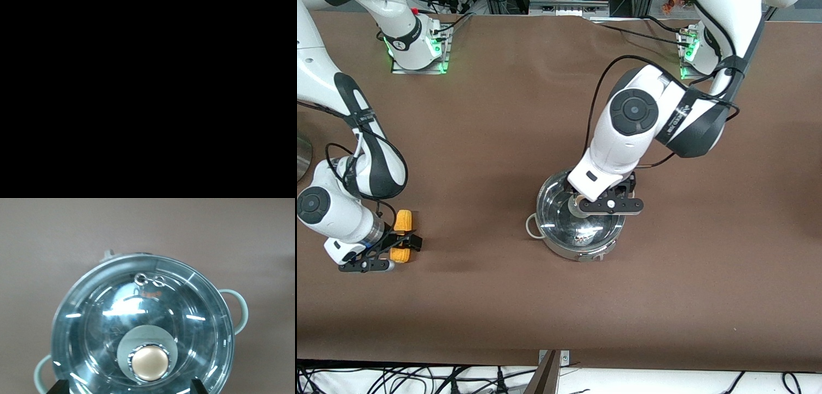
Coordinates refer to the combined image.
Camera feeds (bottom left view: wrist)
What depth does the camera see the copper-coloured knob seen at (150, 362) at, in centimetres? Use a full sentence. The image puts the copper-coloured knob seen at (150, 362) at a depth of 21.4 cm.
Any idea how wide the copper-coloured knob seen at (150, 362) is, in centimetres? Use a full sentence. Side to side, the width of the copper-coloured knob seen at (150, 362) is about 3.8 cm.
